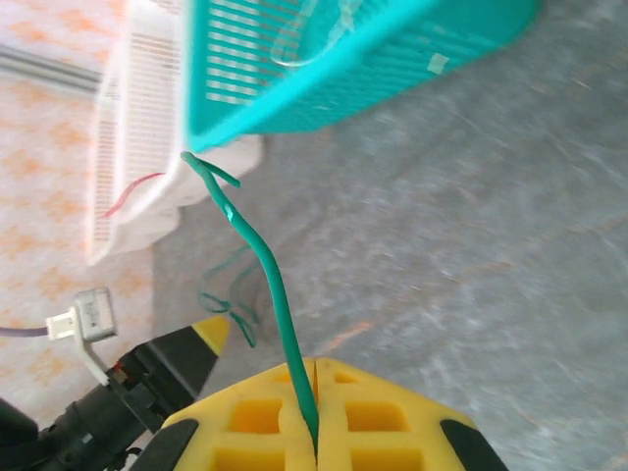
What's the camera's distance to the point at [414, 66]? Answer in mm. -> Somewhere near 209 mm.
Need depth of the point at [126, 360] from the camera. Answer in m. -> 0.305 m or so.
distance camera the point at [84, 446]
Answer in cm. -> It's about 28.2 cm away.
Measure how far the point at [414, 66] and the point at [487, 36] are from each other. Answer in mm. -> Somewhere around 38 mm.
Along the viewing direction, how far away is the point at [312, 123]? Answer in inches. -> It's about 11.7 in away.
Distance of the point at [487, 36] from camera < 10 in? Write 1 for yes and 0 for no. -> 1
